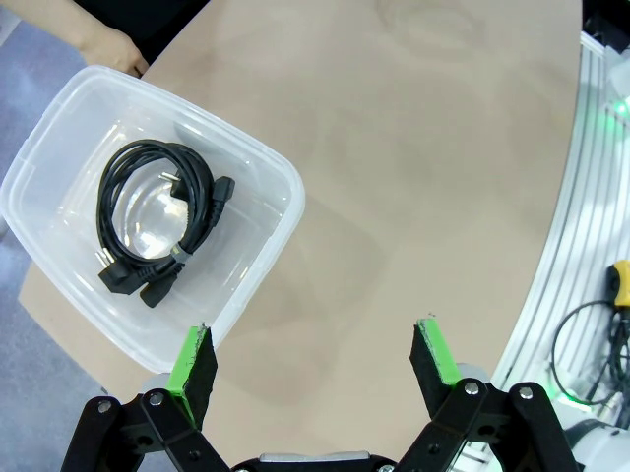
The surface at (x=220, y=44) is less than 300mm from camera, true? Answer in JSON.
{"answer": false}
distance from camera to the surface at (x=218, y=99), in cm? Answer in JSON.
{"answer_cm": 43.4}
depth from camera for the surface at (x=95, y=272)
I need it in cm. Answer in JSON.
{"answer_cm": 36.2}
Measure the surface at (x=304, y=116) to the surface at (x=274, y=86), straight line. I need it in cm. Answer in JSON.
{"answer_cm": 6.4}
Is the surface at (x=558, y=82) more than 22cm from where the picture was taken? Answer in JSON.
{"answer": true}
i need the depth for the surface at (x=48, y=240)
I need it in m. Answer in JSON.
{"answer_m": 0.333}
